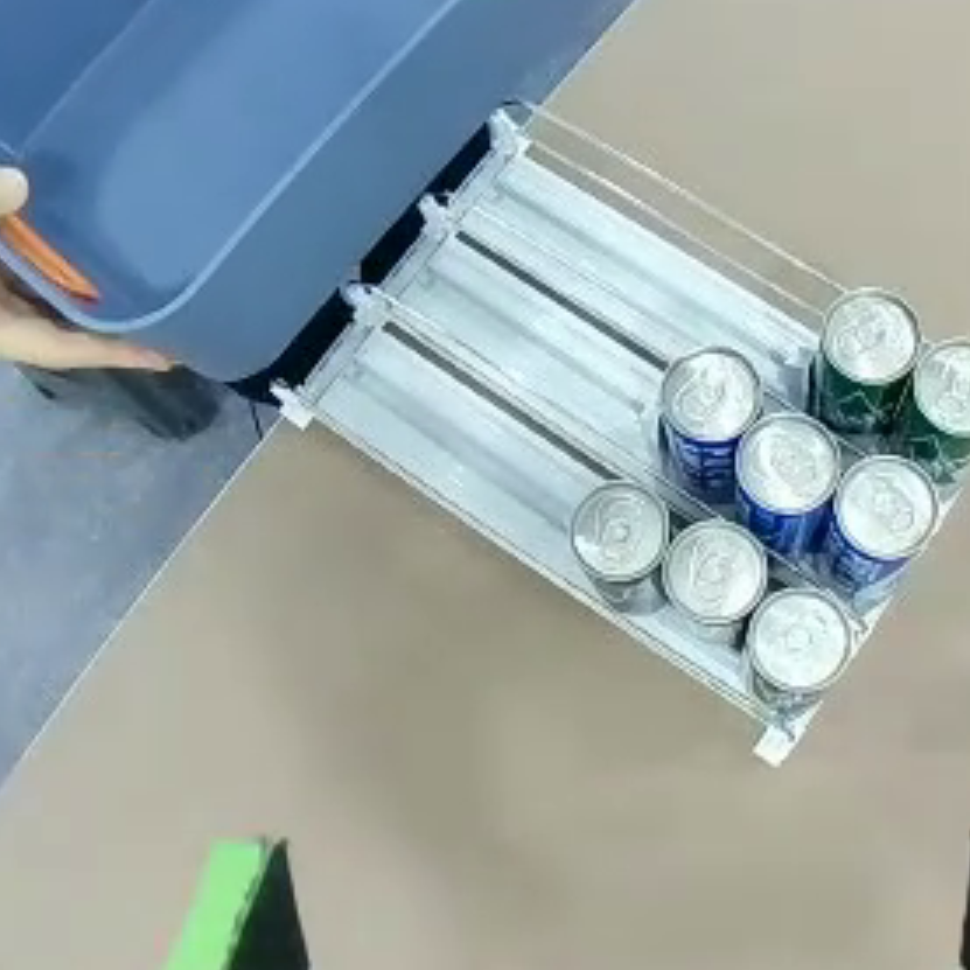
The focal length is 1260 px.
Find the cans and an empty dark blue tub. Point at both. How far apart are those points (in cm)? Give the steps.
Cans: at (789, 506), depth ≈ 60.3 cm
Empty dark blue tub: at (229, 1), depth ≈ 57.8 cm
Gap across the image ≈ 37.3 cm
Depth gap = 60.3 − 57.8 = 2.5 cm
Straight-line distance = √(gap across the image² + depth gap²) = √(37.3² + 2.5²) = 37.4 cm
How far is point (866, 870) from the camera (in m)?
0.692
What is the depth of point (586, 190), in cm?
81.4
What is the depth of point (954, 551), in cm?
73.7
